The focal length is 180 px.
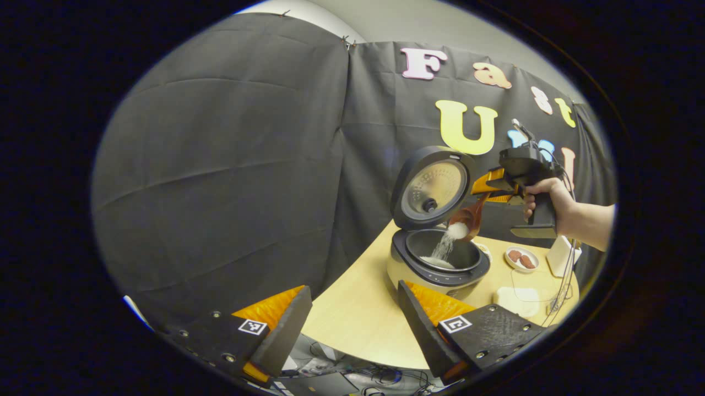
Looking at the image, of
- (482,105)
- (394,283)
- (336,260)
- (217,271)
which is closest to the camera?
(394,283)

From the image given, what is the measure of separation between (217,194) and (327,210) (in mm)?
613

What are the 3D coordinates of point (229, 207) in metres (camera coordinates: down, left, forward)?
(0.018, 0.473, 0.540)

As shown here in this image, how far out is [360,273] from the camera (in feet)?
1.753

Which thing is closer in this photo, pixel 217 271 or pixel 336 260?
pixel 217 271

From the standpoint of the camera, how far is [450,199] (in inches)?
19.32

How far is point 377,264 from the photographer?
586mm

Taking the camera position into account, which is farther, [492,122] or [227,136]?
[492,122]

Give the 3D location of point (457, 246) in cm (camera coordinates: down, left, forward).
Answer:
(15.6, -32.1, 46.8)

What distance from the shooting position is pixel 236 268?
0.576 meters

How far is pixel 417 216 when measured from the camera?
1.644ft

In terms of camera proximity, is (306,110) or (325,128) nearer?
(306,110)

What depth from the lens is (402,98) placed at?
0.813 m

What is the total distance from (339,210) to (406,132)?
26.97 inches

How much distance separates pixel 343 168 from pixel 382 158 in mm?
240

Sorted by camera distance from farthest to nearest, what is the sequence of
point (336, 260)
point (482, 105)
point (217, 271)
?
point (336, 260) → point (482, 105) → point (217, 271)

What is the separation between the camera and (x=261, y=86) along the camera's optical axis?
493 millimetres

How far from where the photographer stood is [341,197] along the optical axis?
1.099 metres

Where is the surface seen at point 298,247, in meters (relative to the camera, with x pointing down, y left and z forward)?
(0.268, 0.295, 0.862)

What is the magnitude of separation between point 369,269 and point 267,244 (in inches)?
18.62

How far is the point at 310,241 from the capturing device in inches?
36.37

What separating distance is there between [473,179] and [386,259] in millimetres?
438

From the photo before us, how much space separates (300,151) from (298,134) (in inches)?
3.71
